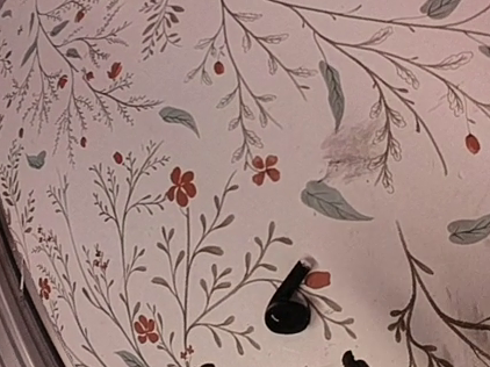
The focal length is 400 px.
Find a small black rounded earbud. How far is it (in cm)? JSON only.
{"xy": [287, 315], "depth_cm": 15.4}
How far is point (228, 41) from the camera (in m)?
0.20
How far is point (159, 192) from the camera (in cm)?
19.9
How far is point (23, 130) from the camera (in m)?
0.26
